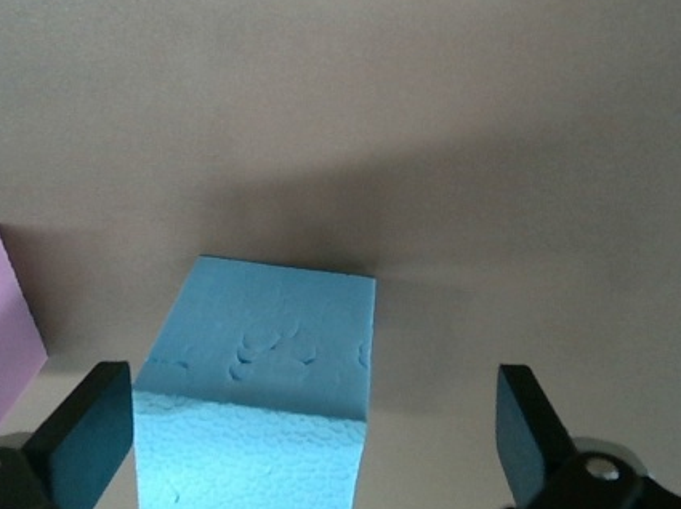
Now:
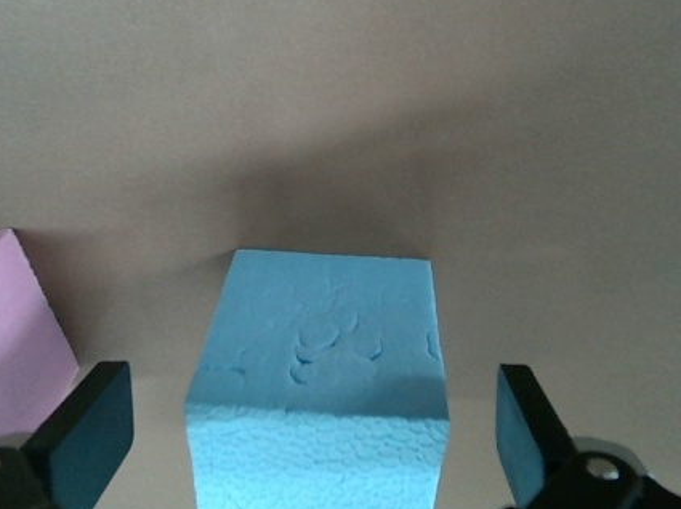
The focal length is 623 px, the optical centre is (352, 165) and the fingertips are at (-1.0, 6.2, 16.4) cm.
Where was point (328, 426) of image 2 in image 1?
[257, 420]
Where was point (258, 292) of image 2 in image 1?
[212, 296]
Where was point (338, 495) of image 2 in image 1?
[266, 486]
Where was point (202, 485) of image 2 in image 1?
[143, 468]
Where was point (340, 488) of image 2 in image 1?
[267, 480]
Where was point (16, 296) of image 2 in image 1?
out of view
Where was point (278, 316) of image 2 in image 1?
[226, 318]
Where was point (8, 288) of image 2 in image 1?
out of view
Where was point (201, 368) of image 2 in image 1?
[149, 360]
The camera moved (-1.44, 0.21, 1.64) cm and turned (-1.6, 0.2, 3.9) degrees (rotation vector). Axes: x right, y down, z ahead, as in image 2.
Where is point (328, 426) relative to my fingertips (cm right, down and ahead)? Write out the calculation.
In image 1: (257, 420)
Lens distortion: small
Corrected for the turn = (257, 420) rotated by (1.6, -0.2, -3.9) degrees = (273, 406)
Shift in x = 273 - 328 = -55 px
Pixels from centre = 273 - 352 = -79 px
Depth = (focal length * move right - pixels from centre * move ahead) / shift = (623 * (-1.44) - (-79) * 1.64) / (-55) = (-897.12 - (-129.56)) / (-55) = -767.56 / (-55) = 14.0 cm
Right of the camera = (x - centre x) * depth / focal length = (328 - 352) * 14.0 / 623 = -0.5 cm
Down from the camera = (y - centre y) * depth / focal length = (426 - 165) * 14.0 / 623 = 5.9 cm
From the fingertips = (right, down, depth) - fingertips = (-0.5, 5.9, 14.0) - (-1.0, 6.2, 16.4) = (0.5, -0.3, -2.4) cm
If I closed now, would that point be between the fingertips? yes
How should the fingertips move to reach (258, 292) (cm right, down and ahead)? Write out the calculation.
In image 1: (212, 296)
Lens distortion: small
Corrected for the turn = (212, 296) rotated by (1.6, -0.2, -3.9) degrees = (219, 287)
Shift in x = 219 - 258 = -39 px
Pixels from centre = 219 - 352 = -133 px
Depth = (focal length * move right - pixels from centre * move ahead) / shift = (623 * (-1.44) - (-133) * 1.64) / (-39) = (-897.12 - (-218.12)) / (-39) = -679 / (-39) = 17.4 cm
Right of the camera = (x - centre x) * depth / focal length = (258 - 352) * 17.4 / 623 = -2.6 cm
Down from the camera = (y - centre y) * depth / focal length = (292 - 165) * 17.4 / 623 = 3.5 cm
From the fingertips = (right, down, depth) - fingertips = (-2.6, 3.5, 17.4) - (-1.0, 6.2, 16.4) = (-1.6, -2.7, 1.0) cm
If I closed now, would that point be between the fingertips? no
